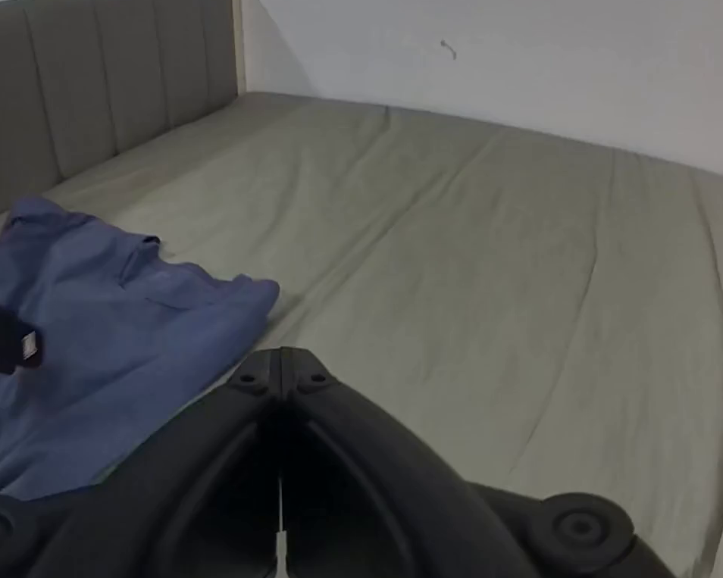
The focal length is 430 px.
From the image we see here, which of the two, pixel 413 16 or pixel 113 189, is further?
pixel 413 16

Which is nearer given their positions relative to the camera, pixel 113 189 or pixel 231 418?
pixel 231 418

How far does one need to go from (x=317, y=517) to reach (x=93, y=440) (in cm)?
31.5

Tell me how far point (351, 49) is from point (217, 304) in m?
0.82

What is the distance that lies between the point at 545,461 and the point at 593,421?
6.8cm

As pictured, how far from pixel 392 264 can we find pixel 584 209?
374mm

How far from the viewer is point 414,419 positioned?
1.223 feet

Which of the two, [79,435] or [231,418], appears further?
[79,435]

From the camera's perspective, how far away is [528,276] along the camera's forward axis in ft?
1.74

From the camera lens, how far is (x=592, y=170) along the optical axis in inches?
30.88

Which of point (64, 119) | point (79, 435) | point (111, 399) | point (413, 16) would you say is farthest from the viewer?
point (413, 16)

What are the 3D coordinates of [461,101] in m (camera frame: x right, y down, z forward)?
(0.259, -0.440, 0.968)

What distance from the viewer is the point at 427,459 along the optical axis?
7.6cm

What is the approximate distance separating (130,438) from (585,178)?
0.82 metres

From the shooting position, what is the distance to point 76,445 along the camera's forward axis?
11.87 inches

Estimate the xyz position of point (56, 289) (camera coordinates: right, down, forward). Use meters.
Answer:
(-0.356, 0.020, 0.427)

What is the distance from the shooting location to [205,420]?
8.1 centimetres

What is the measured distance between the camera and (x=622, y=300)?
1.631ft

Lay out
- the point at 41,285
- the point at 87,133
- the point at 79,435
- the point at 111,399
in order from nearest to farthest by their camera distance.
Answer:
the point at 79,435, the point at 111,399, the point at 41,285, the point at 87,133

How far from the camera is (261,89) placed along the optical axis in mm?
1112

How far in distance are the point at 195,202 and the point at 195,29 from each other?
1.753 ft

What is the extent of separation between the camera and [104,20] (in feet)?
1.93

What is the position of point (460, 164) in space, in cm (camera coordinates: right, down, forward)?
(18.8, -22.2, 76.6)
